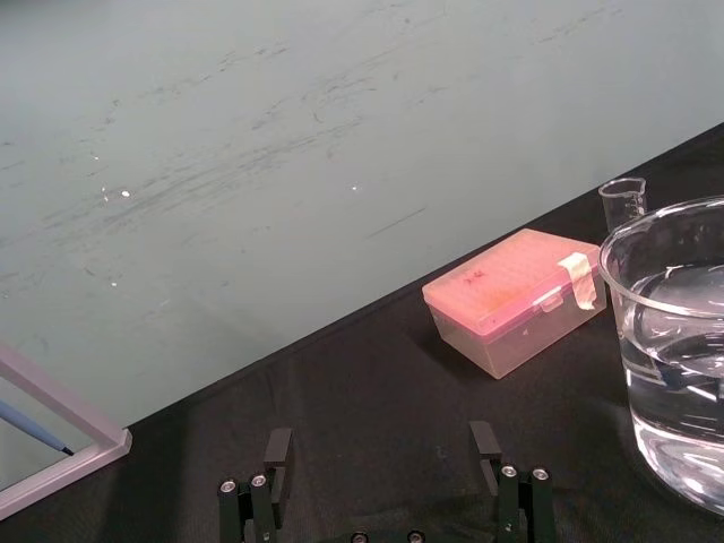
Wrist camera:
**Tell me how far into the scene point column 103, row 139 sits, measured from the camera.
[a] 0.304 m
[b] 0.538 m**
[b] 0.538 m

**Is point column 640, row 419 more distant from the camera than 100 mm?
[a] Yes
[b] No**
[a] Yes

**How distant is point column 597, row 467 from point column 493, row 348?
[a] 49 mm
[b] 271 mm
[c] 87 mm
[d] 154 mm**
[c] 87 mm

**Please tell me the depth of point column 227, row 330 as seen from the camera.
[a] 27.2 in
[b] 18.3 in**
[a] 27.2 in

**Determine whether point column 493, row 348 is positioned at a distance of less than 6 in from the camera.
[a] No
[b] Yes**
[a] No

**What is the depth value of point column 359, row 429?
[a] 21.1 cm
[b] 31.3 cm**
[b] 31.3 cm

